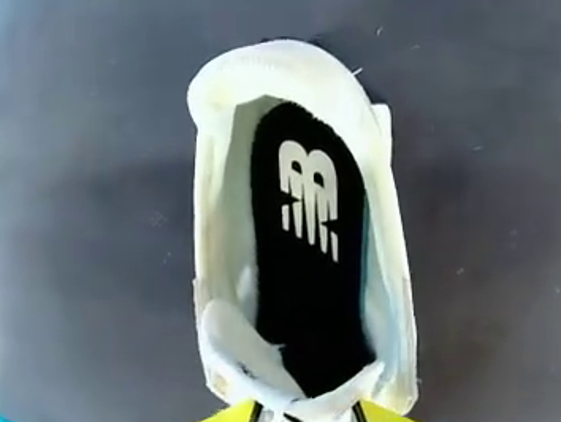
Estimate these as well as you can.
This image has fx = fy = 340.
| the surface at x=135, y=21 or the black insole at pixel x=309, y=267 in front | black insole at pixel x=309, y=267 |
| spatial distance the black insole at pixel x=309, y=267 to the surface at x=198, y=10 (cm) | 18.6 |
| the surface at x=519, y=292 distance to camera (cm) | 18.5 |
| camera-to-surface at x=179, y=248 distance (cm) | 22.3 |
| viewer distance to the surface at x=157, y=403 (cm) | 25.1 |
